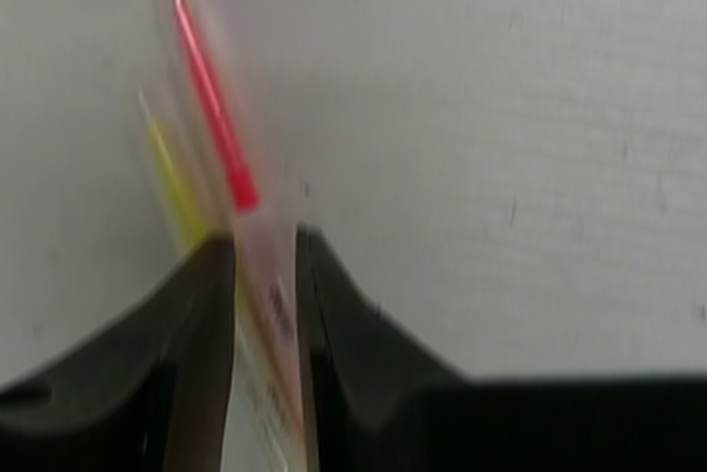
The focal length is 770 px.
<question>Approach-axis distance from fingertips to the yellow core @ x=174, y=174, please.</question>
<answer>Around 2.4 centimetres</answer>
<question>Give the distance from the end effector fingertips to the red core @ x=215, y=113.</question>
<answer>Around 3.3 centimetres</answer>
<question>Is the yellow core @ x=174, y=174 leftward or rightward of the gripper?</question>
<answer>Left</answer>
